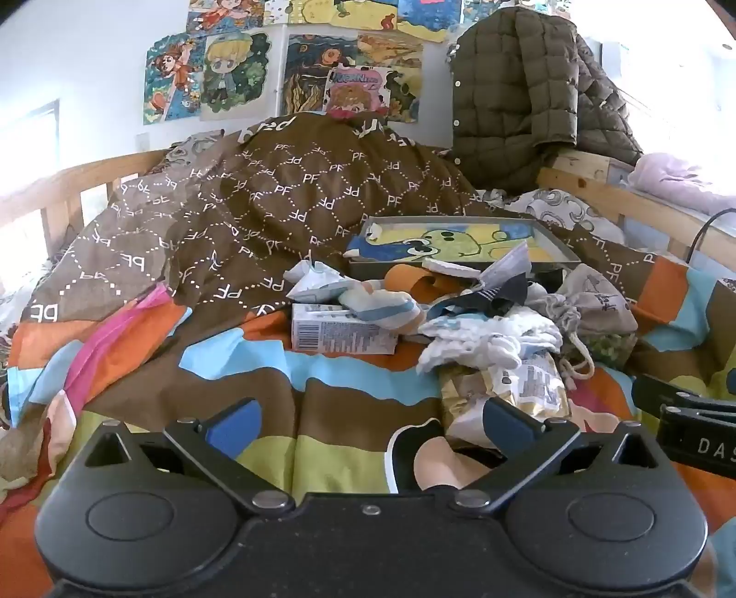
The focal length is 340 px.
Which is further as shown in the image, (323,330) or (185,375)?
(323,330)

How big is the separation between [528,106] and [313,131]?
62.1cm

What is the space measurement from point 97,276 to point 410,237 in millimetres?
547

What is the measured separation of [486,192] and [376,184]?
0.352 meters

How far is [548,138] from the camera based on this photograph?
691 millimetres

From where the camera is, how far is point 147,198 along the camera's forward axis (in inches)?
20.51

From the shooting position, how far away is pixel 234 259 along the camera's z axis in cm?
43.9

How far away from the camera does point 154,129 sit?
98.6 cm

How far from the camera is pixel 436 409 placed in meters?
0.266

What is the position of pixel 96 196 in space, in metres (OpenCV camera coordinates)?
(-0.593, -0.261, 0.527)

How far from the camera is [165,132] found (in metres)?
1.005

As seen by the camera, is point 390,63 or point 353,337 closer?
point 353,337

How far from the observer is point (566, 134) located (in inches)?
25.82

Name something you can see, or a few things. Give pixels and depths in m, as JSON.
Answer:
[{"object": "white carton", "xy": [340, 330], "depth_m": 0.352}, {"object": "blue-and-white sock", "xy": [387, 307], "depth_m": 0.338}, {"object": "dark cloth", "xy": [502, 292], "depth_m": 0.316}, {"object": "patchwork bedspread", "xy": [322, 414], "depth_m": 0.231}, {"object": "brown PF-patterned duvet", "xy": [275, 192], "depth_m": 0.642}, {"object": "gold foil packet", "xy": [519, 386], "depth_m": 0.237}]

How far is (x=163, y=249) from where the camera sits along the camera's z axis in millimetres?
374

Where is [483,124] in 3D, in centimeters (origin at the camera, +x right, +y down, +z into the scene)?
(33.8, -58.5, 88.7)

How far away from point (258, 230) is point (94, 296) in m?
0.361

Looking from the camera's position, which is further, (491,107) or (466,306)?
(491,107)
